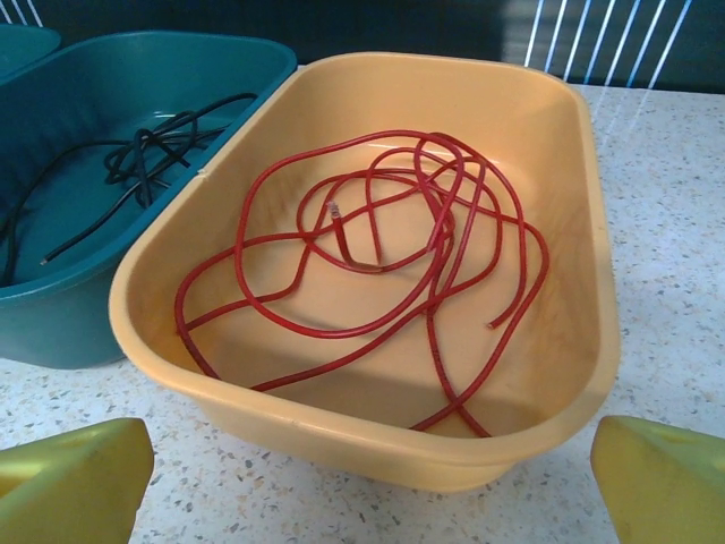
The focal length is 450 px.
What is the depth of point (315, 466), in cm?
17.0
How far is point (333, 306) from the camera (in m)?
0.22
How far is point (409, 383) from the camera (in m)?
0.19
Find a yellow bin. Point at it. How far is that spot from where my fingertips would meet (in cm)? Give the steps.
Where the fingertips would meet: at (370, 441), depth ≈ 9.3 cm
Yellow bin: at (340, 425), depth ≈ 11.2 cm
Ahead = object depth - fingertip depth = 11.2 - 9.3 = 1.9 cm
Right of the fingertips ≈ -0.7 cm
Down from the fingertips ≈ 0.3 cm
Straight-line distance = sqrt(ahead^2 + right^2 + down^2) = sqrt(1.9^2 + (-0.7)^2 + 0.3^2) = 2.0 cm
